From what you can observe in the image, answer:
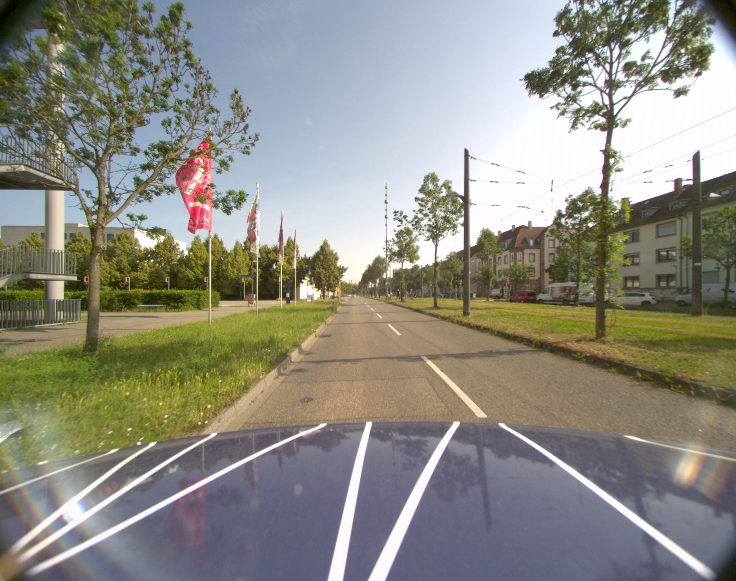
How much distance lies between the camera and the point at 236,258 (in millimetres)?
43766

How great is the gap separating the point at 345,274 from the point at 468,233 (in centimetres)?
4049

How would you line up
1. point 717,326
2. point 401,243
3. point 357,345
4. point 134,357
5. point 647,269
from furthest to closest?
point 647,269
point 401,243
point 717,326
point 357,345
point 134,357

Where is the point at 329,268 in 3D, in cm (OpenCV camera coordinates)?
(-724, -449, 4706)

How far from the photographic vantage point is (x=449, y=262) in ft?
150

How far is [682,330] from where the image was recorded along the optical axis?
9.55m

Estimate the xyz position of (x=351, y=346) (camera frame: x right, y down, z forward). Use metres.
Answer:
(-0.58, 1.65, 8.09)

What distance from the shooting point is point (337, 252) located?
50.9m

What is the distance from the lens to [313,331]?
9704 millimetres

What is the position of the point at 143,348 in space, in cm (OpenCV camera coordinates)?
(-604, 147, 691)

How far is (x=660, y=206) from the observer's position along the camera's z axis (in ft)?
113

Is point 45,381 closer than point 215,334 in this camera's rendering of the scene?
Yes

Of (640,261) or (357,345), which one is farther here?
(640,261)

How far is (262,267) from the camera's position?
158 ft

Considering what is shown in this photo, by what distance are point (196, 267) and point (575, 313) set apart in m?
52.3

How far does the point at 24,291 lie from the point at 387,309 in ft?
101

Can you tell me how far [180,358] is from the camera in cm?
584

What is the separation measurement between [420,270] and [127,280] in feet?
201

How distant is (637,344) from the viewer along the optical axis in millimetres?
6880

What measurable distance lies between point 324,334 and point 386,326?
3.60m

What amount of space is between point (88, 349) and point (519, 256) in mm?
69109

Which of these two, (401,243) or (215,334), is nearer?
(215,334)

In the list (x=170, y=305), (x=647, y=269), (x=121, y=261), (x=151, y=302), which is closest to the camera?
(x=170, y=305)
